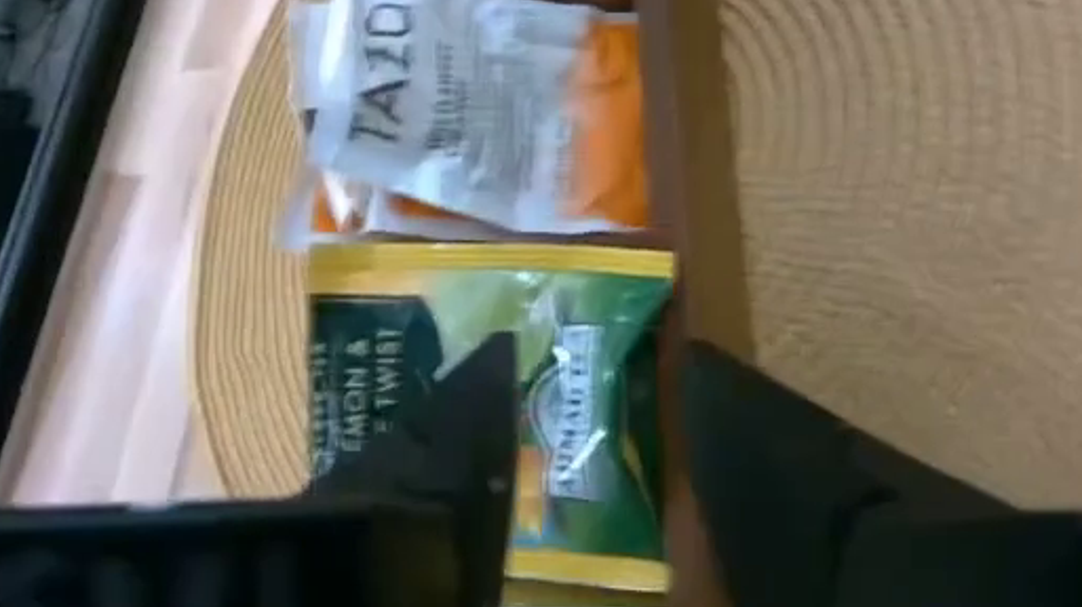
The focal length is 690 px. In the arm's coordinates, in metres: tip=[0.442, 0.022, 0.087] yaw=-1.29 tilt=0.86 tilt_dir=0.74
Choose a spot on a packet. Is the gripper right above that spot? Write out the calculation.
Packet: at (479, 79)
Where the gripper would land: (661, 394)
Gap right in the image ~ -0.032 m
Gap up in the image ~ 0.071 m
Image right, in the arm's axes = (cos(yaw), sin(yaw)) = (cos(-1.29), sin(-1.29)) = (0.277, -0.961)
Image up, in the arm's axes = (-sin(yaw), cos(yaw)) = (0.961, 0.277)
Move = gap right * image right + gap up * image up = -0.032 * (0.277, -0.961) + 0.071 * (0.961, 0.277) = (0.059, 0.050) m
New position = tip + move = (0.442, 0.022) + (0.059, 0.050) = (0.501, 0.072) m
Length of the move = sqrt(0.059**2 + 0.050**2) = 0.077 m
Lined up (within 0.02 m)? 0.077 >= 0.02, so no
